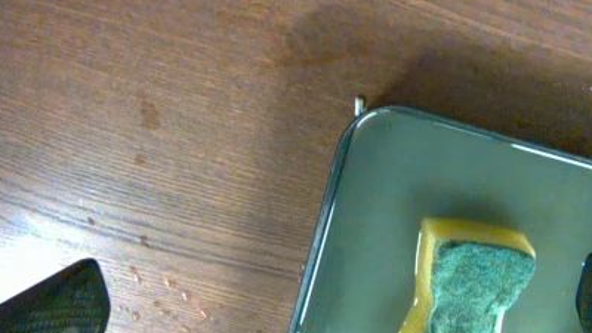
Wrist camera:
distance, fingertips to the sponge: 16.7 cm
